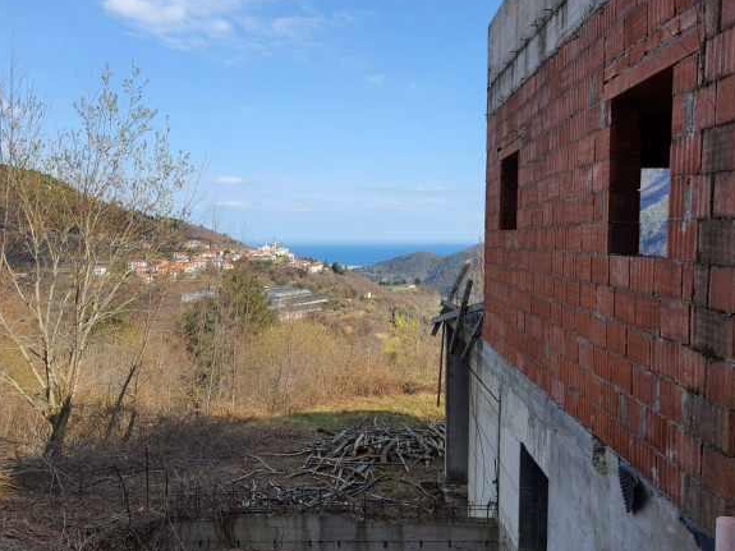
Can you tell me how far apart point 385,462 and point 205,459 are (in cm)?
426

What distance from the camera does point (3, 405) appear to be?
584 inches

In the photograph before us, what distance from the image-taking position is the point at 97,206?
1379 centimetres

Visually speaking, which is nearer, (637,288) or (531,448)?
(637,288)

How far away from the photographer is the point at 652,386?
9.90 feet

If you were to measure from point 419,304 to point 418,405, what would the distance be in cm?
4083

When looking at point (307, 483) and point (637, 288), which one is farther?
point (307, 483)

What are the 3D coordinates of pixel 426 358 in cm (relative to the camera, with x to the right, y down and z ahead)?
(267, 378, 2561)

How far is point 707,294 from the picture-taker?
2.50m

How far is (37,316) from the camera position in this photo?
13.4 m

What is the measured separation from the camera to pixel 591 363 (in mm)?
3857

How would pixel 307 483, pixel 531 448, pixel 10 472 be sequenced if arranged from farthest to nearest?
pixel 307 483
pixel 10 472
pixel 531 448

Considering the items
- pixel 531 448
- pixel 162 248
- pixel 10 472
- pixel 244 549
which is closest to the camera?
pixel 531 448

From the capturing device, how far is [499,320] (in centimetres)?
664

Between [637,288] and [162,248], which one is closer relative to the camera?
[637,288]

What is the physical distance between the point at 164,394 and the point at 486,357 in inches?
575

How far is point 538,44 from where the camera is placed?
5211mm

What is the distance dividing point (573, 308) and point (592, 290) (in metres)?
0.39

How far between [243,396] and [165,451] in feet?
28.9

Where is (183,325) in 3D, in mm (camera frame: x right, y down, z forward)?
(-7516, 2043, 23291)

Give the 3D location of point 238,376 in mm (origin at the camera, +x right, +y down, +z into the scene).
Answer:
(-5167, 4051, 22776)

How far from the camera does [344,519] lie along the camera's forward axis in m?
7.26

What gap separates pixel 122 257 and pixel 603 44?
13.5m
